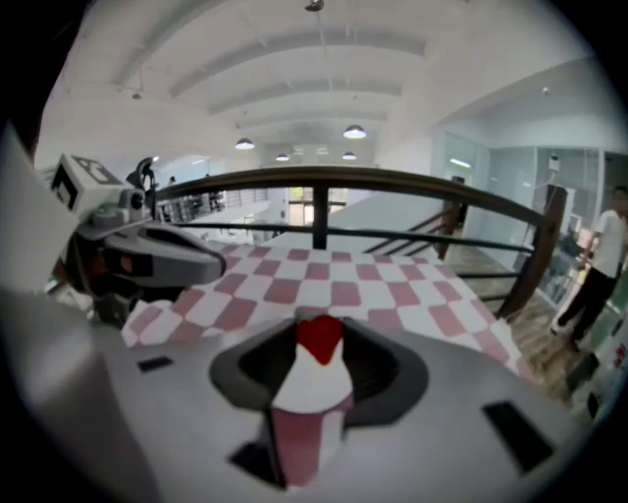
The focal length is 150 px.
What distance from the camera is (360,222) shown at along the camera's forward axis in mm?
2057

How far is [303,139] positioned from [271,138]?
139.7 cm

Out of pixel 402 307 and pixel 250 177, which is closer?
pixel 402 307

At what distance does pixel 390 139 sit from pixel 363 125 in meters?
1.12

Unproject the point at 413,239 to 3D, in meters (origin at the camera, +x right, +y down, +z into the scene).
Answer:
(0.388, -0.037, 0.536)

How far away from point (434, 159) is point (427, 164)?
0.17 metres

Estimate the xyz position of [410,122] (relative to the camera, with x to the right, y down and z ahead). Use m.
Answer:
(2.179, -2.952, 2.485)

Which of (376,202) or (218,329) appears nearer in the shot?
(218,329)

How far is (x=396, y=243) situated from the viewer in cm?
201.4

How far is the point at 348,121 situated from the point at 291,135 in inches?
92.81

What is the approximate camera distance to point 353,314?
0.26 m

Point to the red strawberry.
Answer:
(319, 337)

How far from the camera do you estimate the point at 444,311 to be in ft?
0.78

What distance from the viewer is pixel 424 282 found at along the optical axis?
1.097 feet

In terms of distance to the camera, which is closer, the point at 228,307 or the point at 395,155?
the point at 228,307

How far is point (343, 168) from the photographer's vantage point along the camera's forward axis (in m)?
0.46

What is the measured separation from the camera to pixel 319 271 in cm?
38.6

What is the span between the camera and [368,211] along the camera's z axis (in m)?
1.98
